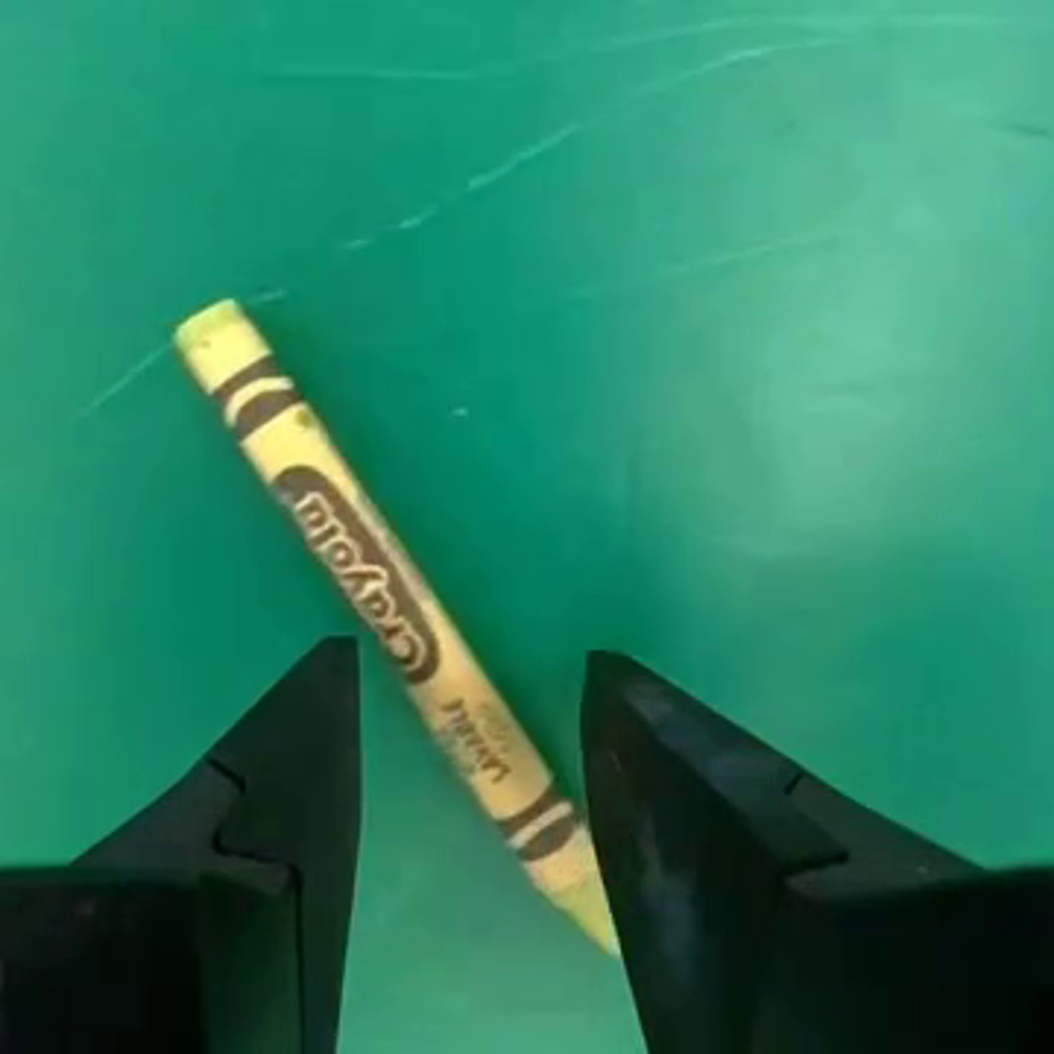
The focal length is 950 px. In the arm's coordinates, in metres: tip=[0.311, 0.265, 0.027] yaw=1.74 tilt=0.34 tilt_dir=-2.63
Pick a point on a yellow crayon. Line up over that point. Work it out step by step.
Yellow crayon: at (370, 589)
Spot straight below the gripper: (480, 687)
Gap right in the picture: about -0.012 m
Gap up in the picture: about 0.012 m
Picture right, in the arm's axes = (cos(yaw), sin(yaw)) = (cos(1.74), sin(1.74)) = (-0.168, 0.986)
Picture up, in the arm's axes = (-sin(yaw), cos(yaw)) = (-0.986, -0.168)
Move = gap right * picture right + gap up * picture up = -0.012 * (-0.168, 0.986) + 0.012 * (-0.986, -0.168) = (-0.010, -0.014) m
Goal = tip + move = (0.311, 0.265) + (-0.010, -0.014) = (0.301, 0.251) m
Length of the move = sqrt((-0.010)^2 + (-0.014)^2) = 0.017 m
Already lined up (within 0.02 m)? 0.017 < 0.02, so yes
